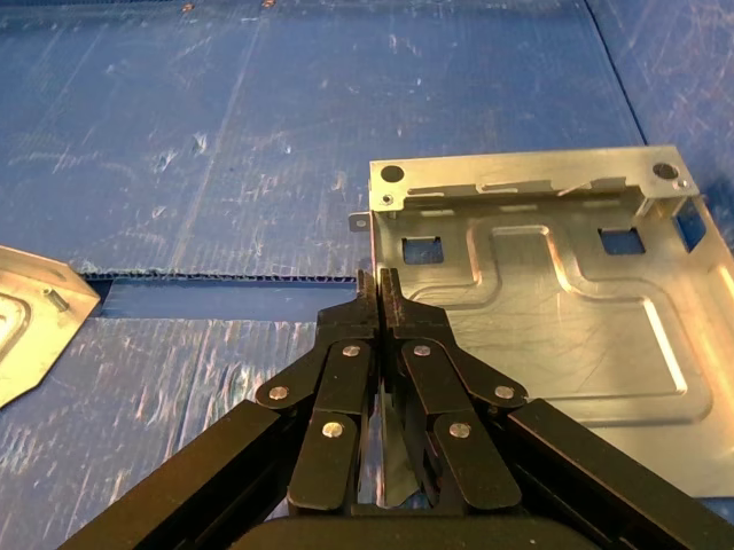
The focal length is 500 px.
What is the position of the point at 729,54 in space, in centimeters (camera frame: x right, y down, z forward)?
(14.3, -8.7, 20.3)

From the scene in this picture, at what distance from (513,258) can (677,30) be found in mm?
144

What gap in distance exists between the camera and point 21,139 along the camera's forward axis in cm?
25.9

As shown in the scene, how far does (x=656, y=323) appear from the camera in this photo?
0.179m

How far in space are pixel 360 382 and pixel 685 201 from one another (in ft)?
0.510

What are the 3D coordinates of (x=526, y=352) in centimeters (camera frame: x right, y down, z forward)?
(5.5, 2.7, 17.4)

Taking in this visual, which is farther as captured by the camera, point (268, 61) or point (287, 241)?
point (268, 61)

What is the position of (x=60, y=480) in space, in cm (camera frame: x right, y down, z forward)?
(-9.6, 6.5, 15.1)

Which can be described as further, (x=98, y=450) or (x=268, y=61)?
(x=268, y=61)

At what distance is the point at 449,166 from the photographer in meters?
0.192

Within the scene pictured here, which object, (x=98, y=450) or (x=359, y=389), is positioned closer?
(x=359, y=389)

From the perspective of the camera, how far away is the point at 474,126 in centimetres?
25.5

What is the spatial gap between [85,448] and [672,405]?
0.190 metres

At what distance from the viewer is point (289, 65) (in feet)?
0.964

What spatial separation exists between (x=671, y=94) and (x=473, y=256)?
0.133 metres

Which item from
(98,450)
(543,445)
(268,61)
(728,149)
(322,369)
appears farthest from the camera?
(268,61)

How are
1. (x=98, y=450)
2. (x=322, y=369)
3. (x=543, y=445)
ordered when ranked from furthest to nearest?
1. (x=98, y=450)
2. (x=322, y=369)
3. (x=543, y=445)

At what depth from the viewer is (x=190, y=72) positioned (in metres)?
0.292

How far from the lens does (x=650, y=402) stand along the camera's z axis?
0.536ft

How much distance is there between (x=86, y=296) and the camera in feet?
0.626

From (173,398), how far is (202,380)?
0.011 metres

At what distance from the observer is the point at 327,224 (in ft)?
0.705

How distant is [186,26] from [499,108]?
0.699 ft
